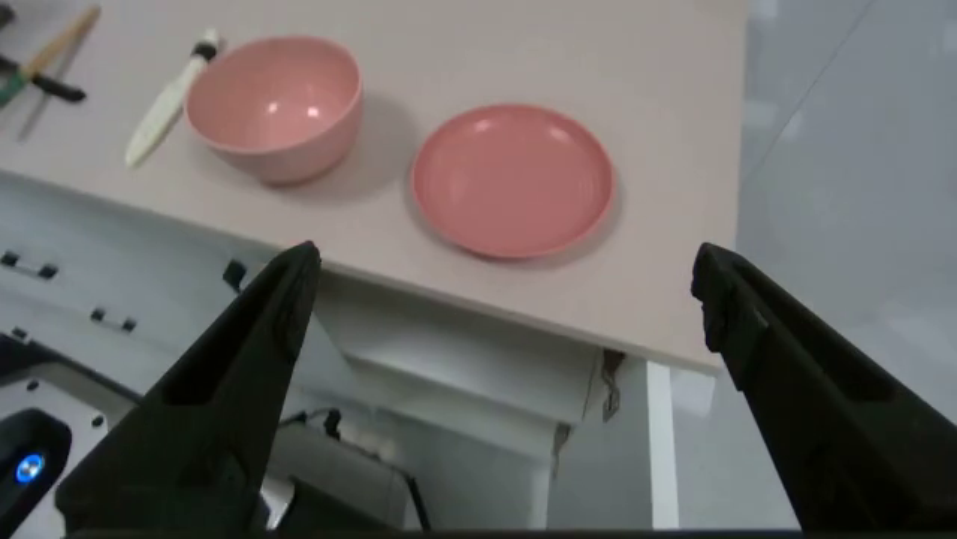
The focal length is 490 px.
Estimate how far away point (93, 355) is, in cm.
122.7
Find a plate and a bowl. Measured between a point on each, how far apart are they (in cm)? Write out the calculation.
Plate: pixel (510, 178), depth ≈ 43.7 cm
Bowl: pixel (275, 102), depth ≈ 45.9 cm
Difference in the image plane ≈ 23.4 cm
Depth difference = 45.9 - 43.7 = 2.2 cm
Straight-line distance = √(difference in the image plane² + depth difference²) = √(23.4² + 2.2²) = 23.5 cm
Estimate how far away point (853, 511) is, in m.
0.071
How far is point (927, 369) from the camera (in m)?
1.069
